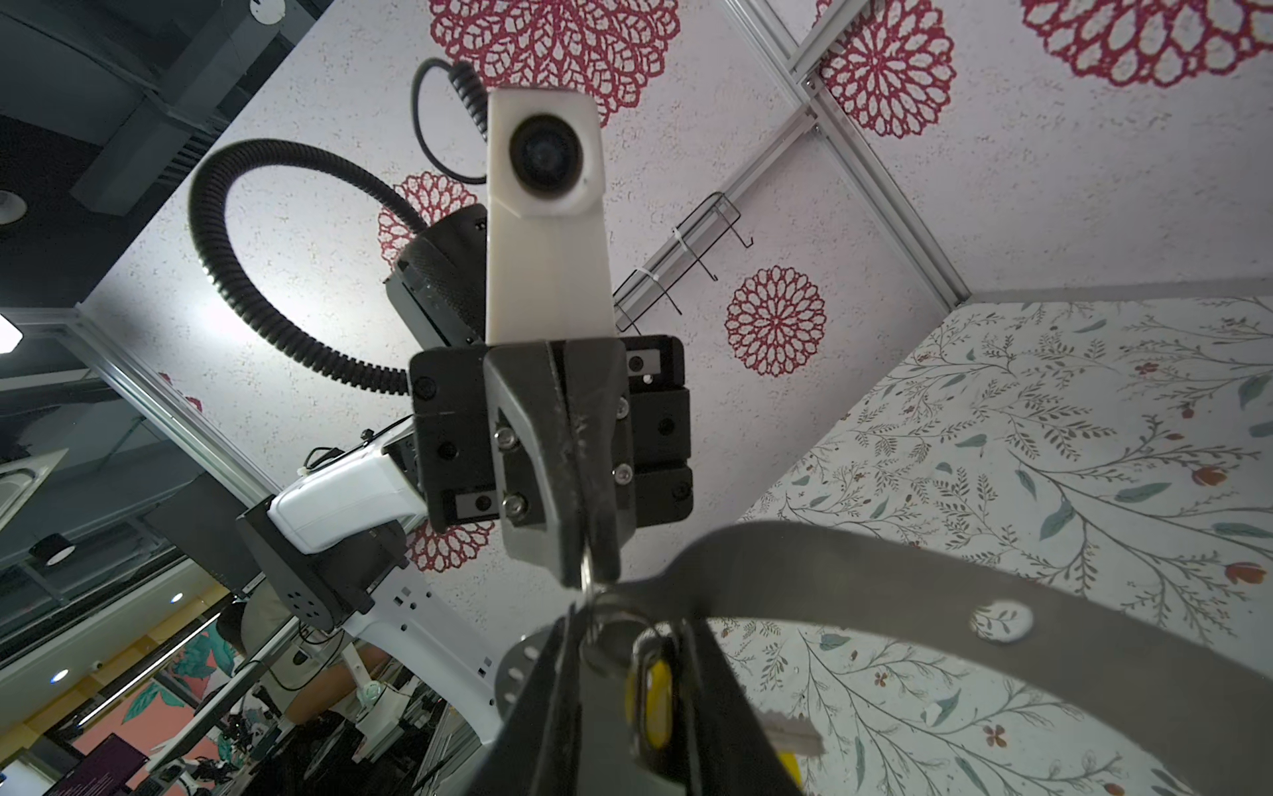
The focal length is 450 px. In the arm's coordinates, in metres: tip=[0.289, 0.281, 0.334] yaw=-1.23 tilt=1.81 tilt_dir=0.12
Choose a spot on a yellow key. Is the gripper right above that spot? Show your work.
Yellow key: pixel (651, 694)
Spot straight below the gripper: (627, 641)
Error right in the image ≈ 0.000 m
Error up in the image ≈ -0.011 m
Image right, in the arm's axes = (cos(yaw), sin(yaw)) = (cos(-1.23), sin(-1.23)) = (0.334, -0.942)
Image up, in the arm's axes = (-sin(yaw), cos(yaw)) = (0.942, 0.334)
Move = error right × image right + error up × image up = 0.000 × (0.334, -0.942) + (-0.011) × (0.942, 0.334) = (-0.010, -0.004) m
Goal = tip + move = (0.289, 0.281) + (-0.010, -0.004) = (0.279, 0.277) m
Length of the move = √((-0.010)² + (-0.004)²) = 0.011 m
Lined up (within 0.02 m)? 0.011 < 0.02, so yes
